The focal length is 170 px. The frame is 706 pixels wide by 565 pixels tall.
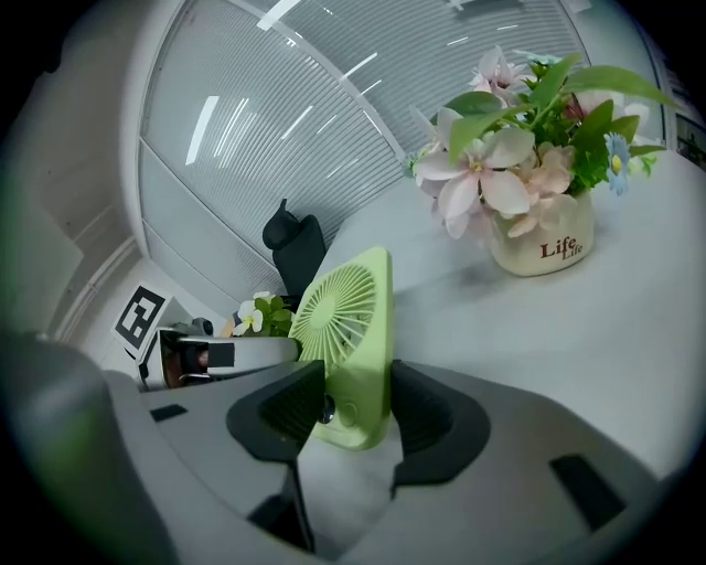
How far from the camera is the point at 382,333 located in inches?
4.26

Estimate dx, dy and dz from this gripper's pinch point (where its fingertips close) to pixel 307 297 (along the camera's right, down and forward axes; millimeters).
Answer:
(-48, -35, 76)

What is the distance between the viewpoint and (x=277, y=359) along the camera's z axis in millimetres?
120

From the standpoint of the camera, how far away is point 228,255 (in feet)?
3.950

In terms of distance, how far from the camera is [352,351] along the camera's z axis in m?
0.113

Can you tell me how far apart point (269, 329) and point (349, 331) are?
0.505ft

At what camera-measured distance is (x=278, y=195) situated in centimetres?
76.8

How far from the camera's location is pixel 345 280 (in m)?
0.150

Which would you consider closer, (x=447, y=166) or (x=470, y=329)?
(x=447, y=166)

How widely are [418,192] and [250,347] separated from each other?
525mm

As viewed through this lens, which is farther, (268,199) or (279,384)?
(268,199)

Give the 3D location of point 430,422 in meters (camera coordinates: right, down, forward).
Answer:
(0.035, 0.067, 0.061)

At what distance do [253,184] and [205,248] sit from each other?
3.161ft

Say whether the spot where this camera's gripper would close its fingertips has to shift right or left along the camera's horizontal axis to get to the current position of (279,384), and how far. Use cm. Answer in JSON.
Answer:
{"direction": "left", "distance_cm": 3.2}

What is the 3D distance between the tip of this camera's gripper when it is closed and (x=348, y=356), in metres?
0.006

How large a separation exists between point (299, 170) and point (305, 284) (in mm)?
554

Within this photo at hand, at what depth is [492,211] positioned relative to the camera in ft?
0.304

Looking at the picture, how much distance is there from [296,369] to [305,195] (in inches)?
33.15

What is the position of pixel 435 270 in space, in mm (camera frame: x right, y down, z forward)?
(114, -15, 226)

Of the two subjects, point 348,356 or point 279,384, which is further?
point 348,356

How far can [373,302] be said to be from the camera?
0.123 metres

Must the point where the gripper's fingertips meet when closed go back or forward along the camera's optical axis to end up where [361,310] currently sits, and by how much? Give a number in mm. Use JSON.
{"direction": "forward", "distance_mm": 20}

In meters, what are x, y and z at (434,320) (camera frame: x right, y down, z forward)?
(0.091, 0.046, 0.182)

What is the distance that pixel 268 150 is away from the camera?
23.73 inches

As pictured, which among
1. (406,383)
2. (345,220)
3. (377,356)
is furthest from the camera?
(345,220)

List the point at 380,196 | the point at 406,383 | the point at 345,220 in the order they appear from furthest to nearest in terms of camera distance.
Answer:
the point at 345,220, the point at 380,196, the point at 406,383

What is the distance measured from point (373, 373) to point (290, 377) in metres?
0.051
